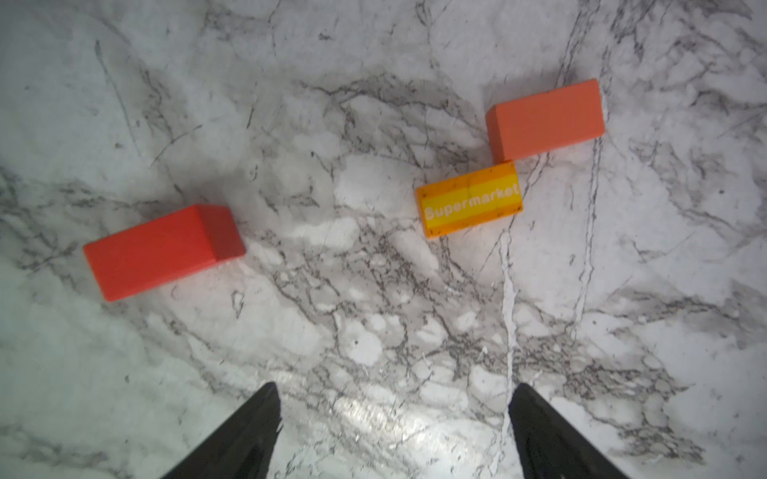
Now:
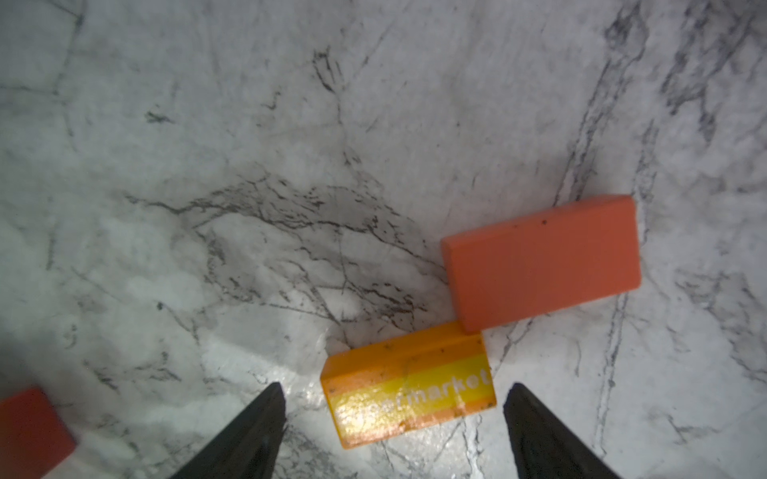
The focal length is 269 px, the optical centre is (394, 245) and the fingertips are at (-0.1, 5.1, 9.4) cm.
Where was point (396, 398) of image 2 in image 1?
[462, 201]
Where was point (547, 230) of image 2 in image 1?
[549, 97]
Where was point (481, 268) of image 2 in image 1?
[512, 118]
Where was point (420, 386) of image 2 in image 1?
[477, 194]
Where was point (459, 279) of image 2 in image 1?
[500, 125]
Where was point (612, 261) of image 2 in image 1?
[587, 116]
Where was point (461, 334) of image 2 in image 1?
[501, 163]
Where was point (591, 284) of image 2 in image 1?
[576, 131]
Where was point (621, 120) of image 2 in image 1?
[589, 46]
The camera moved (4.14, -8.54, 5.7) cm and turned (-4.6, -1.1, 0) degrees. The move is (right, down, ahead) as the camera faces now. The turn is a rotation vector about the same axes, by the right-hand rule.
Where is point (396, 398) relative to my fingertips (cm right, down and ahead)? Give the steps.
Match in image 1: (462, 201)
Lens distortion: small
Without the rotation = (462, 201) rotated by (4.6, 1.1, 0) degrees = (469, 178)
Parallax in y = 178 - 398 = -220 px
Pixels from centre = 178 - 245 = -67 px
Depth = (focal length × move down - pixels from centre × move ahead) / parallax = (269 × (-8.54) - (-67) × 5.7) / (-220) = (-2297.26 - (-381.9)) / (-220) = -1915.36 / (-220) = 8.7 cm
Right of the camera ≈ 0.0 cm
Down from the camera ≈ 4.6 cm
From the fingertips = (right, down, depth) - fingertips = (0.0, 4.6, 8.7) - (-0.1, 5.1, 9.4) = (0.1, -0.5, -0.7) cm
Would closing now pinch that exact spot? yes
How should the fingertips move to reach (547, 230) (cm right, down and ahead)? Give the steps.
Match in image 1: (549, 97)
Lens distortion: small, but non-square pixels can throw off triangulation
Estimated depth ≈ 8.5 cm
Right of the camera = (x - centre x) × depth / focal length = (547 - 394) × 8.5 / 269 = 4.8 cm
Down from the camera = (y - centre y) × depth / focal length = (230 - 245) × 8.5 / 269 = -0.5 cm
From the fingertips = (right, down, depth) - fingertips = (4.8, -0.5, 8.5) - (-0.1, 5.1, 9.4) = (4.9, -5.6, -0.9) cm
Would closing now pinch that exact spot? no
